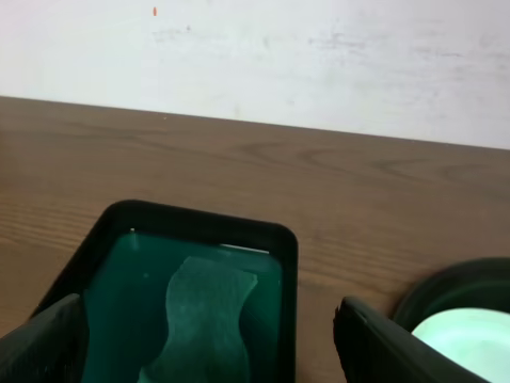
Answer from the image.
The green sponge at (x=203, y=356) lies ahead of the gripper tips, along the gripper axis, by 93 mm.
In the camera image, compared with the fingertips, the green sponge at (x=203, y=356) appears lower.
